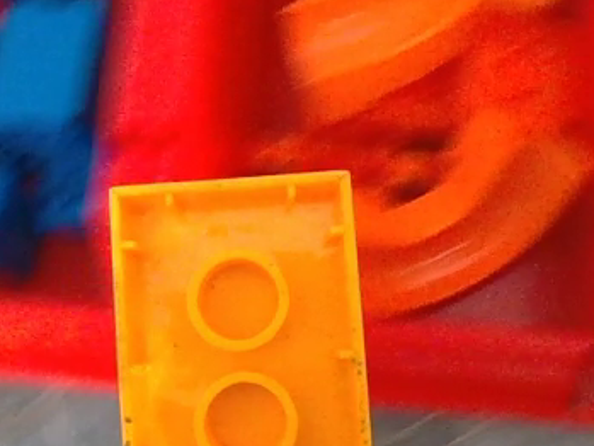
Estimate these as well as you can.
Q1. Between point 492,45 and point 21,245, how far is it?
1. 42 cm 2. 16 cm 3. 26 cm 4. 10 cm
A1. 2.

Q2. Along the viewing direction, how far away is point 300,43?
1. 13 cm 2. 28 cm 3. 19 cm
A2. 3.

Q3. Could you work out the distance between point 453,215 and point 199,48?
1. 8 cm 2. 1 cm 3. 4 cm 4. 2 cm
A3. 1.

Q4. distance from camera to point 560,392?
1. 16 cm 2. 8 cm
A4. 1.

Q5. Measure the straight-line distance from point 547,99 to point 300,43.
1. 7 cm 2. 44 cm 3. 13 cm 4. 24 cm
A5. 1.

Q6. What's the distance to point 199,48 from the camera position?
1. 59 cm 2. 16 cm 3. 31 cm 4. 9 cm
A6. 2.

